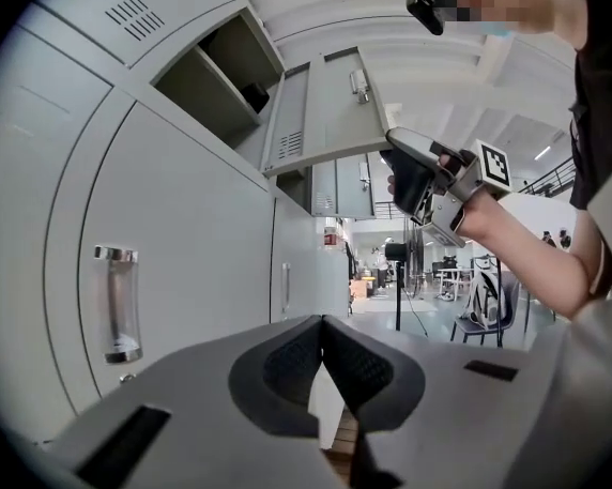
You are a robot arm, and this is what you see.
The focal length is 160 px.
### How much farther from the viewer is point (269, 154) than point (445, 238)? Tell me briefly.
Around 0.161m deeper.

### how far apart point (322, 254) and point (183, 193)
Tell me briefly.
Best guess: 0.546m.

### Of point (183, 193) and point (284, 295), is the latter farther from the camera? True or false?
True.

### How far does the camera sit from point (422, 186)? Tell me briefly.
Roughly 0.204m.

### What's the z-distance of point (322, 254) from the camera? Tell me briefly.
Roughly 0.657m from the viewpoint.

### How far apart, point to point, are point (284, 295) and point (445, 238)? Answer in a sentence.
The distance is about 0.316m.

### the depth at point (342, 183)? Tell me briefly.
Depth: 0.621m.

